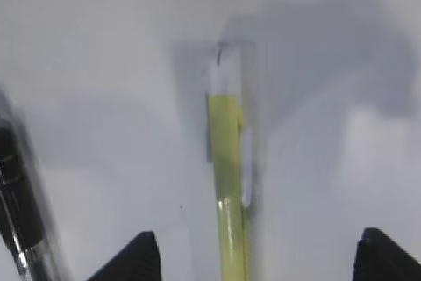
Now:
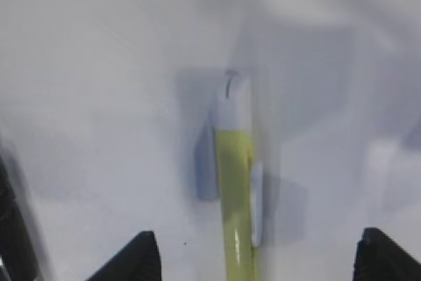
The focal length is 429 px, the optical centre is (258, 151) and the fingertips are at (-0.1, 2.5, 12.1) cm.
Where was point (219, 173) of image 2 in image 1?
[212, 137]
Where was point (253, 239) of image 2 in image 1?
[242, 201]
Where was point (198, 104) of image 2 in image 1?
[193, 73]
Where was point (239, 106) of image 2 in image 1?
[230, 73]
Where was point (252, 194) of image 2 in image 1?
[242, 160]
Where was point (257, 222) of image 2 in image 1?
[247, 185]
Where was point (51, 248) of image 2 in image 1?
[56, 213]
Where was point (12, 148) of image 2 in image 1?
[21, 116]
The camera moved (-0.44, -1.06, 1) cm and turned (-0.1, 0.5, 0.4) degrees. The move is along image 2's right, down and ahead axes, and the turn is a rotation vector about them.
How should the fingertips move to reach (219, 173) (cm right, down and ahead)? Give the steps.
In image 1: (212, 137)
Lens distortion: small
Without the rotation = (212, 137) rotated by (0.1, -0.5, -0.4) degrees = (208, 137)
Shift in y = 137 − 173 = -36 px
Pixels from centre = 137 − 151 = -14 px
Depth = (focal length × move down − pixels from centre × move ahead) / shift = (429 × (-1.06) − (-14) × 1) / (-36) = (-454.74 − (-14)) / (-36) = -440.74 / (-36) = 12.2 cm
Right of the camera = (x − centre x) × depth / focal length = (219 − 258) × 12.2 / 429 = -1.1 cm
Down from the camera = (y − centre y) × depth / focal length = (173 − 151) × 12.2 / 429 = 0.6 cm
Offset = (right, down, depth) − fingertips = (-1.1, 0.6, 12.2) − (-0.1, 2.5, 12.1) = (-1.0, -1.9, 0.1) cm
Would closing now pinch that exact spot? maybe
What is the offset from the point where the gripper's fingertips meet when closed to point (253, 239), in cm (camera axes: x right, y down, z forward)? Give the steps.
In image 1: (242, 201)
Lens distortion: small
Without the rotation = (242, 201) rotated by (0.1, -0.5, -0.4) degrees = (239, 200)
Shift in y = 200 − 239 = -39 px
Pixels from centre = 200 − 151 = 49 px
Depth = (focal length × move down − pixels from centre × move ahead) / shift = (429 × (-1.06) − 49 × 1) / (-39) = (-454.74 − 49) / (-39) = -503.74 / (-39) = 12.9 cm
Right of the camera = (x − centre x) × depth / focal length = (253 − 258) × 12.9 / 429 = -0.2 cm
Down from the camera = (y − centre y) × depth / focal length = (239 − 151) × 12.9 / 429 = 2.6 cm
Offset = (right, down, depth) − fingertips = (-0.2, 2.6, 12.9) − (-0.1, 2.5, 12.1) = (-0.1, 0.1, 0.8) cm
Would closing now pinch that exact spot? maybe
